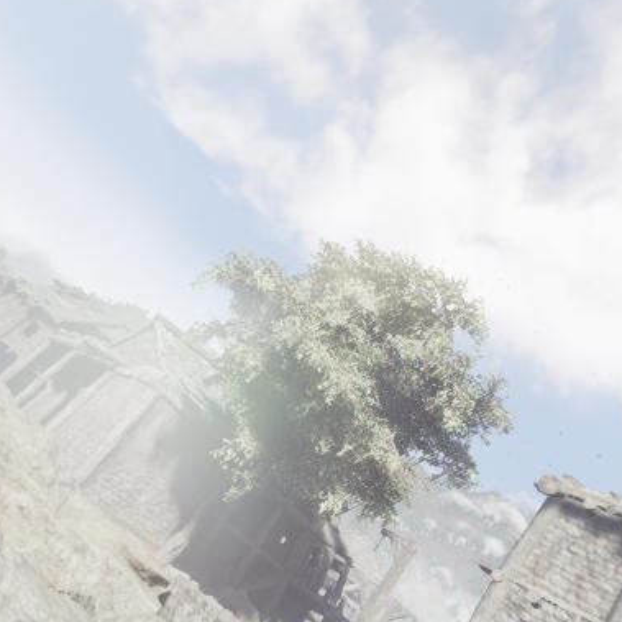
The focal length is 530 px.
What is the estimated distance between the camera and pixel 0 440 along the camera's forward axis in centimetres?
1018

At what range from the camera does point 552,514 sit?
14.8m

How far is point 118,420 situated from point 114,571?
14223 mm

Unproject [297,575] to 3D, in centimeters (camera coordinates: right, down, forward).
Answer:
(-74, 1338, 2707)

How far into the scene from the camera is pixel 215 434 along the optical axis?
2386 centimetres

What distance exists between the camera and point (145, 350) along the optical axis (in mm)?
25554

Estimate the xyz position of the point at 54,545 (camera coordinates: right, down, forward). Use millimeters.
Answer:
(-4038, 3681, 8255)

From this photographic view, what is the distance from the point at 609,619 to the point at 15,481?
12965 mm

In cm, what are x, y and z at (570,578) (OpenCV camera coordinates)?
(640, 664, 1346)

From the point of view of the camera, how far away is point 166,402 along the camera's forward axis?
880 inches

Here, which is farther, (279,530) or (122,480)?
(279,530)

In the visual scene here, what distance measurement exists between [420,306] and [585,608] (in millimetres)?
9109

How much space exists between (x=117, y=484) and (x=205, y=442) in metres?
4.17

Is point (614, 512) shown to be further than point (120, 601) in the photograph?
Yes

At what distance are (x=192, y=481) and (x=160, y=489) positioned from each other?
1.57 meters

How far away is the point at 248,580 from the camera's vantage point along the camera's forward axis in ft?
75.6

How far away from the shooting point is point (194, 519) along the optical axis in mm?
17601

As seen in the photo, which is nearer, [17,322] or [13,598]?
[13,598]

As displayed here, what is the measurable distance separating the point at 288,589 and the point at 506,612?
1630 cm

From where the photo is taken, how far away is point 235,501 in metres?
22.1

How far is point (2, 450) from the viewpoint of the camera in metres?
10.0

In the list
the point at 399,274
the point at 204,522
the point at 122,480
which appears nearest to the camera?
the point at 204,522

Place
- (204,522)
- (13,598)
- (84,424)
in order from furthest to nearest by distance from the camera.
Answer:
(84,424), (204,522), (13,598)
